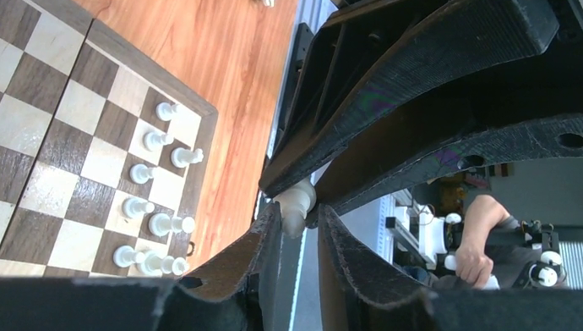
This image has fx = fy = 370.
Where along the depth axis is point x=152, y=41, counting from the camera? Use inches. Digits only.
13.8
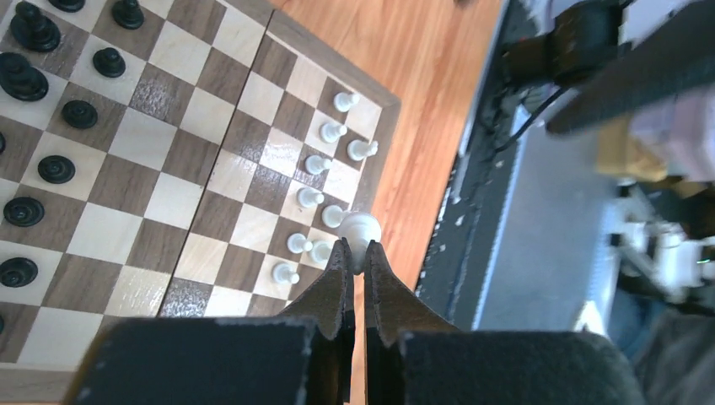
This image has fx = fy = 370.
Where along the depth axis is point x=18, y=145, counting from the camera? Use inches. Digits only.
7.5
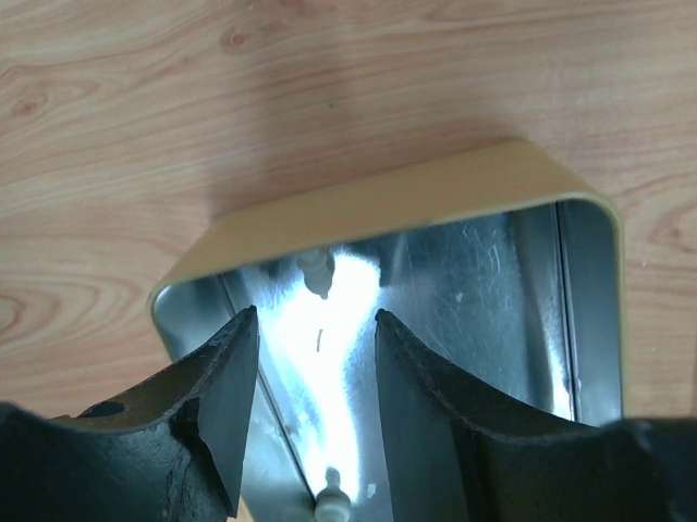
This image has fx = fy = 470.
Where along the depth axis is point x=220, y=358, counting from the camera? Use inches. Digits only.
3.9
